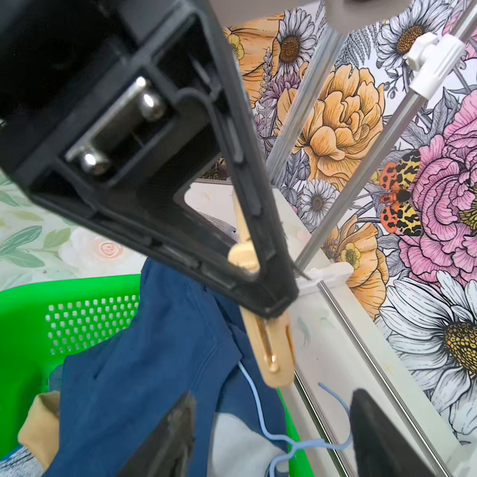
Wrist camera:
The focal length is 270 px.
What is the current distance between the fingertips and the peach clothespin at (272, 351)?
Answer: 0.6 inches
